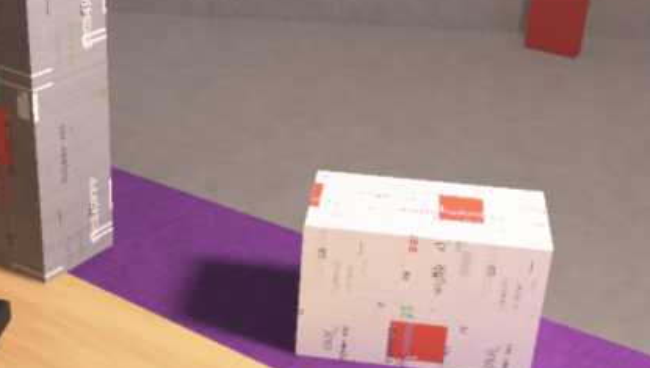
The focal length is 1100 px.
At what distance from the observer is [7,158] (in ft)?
1.94

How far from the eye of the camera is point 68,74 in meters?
0.58

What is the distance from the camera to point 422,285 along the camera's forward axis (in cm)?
54.4

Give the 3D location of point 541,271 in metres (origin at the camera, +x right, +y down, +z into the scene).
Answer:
(0.103, 0.042, 0.534)

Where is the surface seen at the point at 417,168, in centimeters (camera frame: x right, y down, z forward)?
(24.1, -4.0, 291.7)

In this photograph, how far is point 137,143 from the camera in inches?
116.24

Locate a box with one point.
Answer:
(423,274)

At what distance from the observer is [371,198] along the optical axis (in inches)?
22.25

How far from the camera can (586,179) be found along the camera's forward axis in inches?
114.93

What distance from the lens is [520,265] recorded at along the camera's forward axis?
21.03 inches

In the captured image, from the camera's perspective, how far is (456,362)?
1.842 feet
